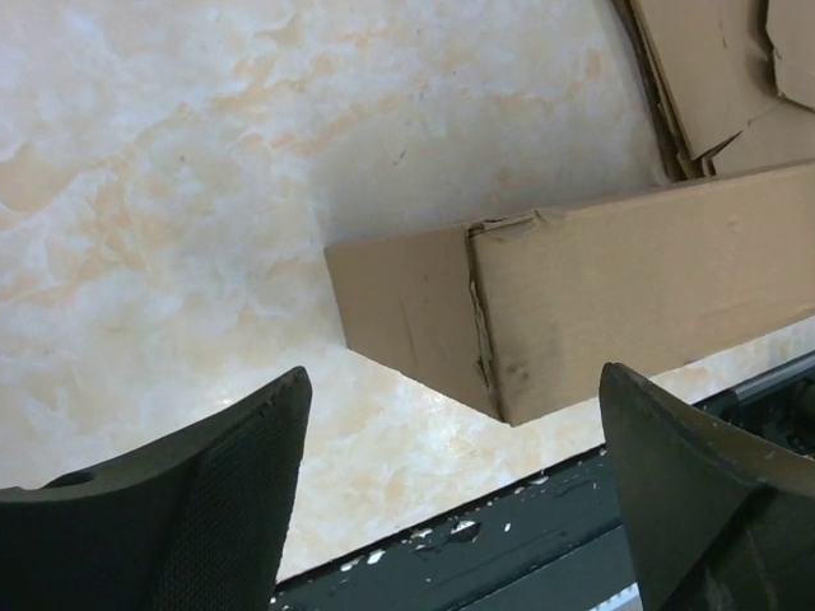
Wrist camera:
[request] From the wrist camera, does the box seen at <642, 280> show up left or right of the gripper?
A. right B. left
[reply] A
[request] Along the gripper's axis, how far is the box seen at <642, 280> ahead of the jaws?
[reply] 4 centimetres
